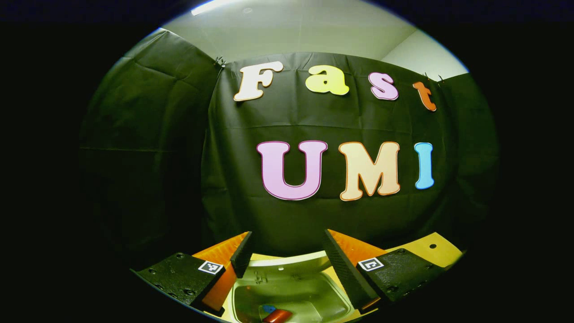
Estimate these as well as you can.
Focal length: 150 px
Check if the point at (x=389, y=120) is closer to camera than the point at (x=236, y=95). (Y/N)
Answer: Y
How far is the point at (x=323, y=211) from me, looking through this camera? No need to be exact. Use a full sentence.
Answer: The photo places the point at (x=323, y=211) at a depth of 603 mm.
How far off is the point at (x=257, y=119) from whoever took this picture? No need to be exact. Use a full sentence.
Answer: The camera sees the point at (x=257, y=119) at a depth of 638 mm.
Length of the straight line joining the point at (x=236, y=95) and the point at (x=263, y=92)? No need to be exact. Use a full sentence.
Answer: The straight-line distance between the point at (x=236, y=95) and the point at (x=263, y=92) is 150 mm.
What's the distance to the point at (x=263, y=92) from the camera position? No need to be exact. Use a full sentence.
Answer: The distance between the lens and the point at (x=263, y=92) is 635 mm.
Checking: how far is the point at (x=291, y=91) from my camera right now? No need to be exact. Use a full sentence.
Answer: In this image, the depth of the point at (x=291, y=91) is roughly 617 mm.
